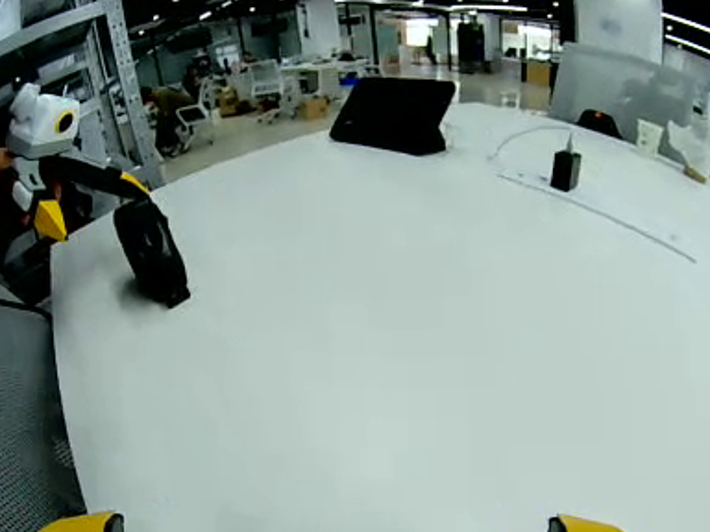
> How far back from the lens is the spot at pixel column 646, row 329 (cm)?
25.0 centimetres
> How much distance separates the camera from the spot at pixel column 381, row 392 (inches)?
8.8 inches
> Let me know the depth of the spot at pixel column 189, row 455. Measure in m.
0.190 metres
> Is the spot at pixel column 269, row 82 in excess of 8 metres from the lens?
no
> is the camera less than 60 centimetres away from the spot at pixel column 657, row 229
yes
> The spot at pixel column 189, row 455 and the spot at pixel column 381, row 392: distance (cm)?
12.1 centimetres
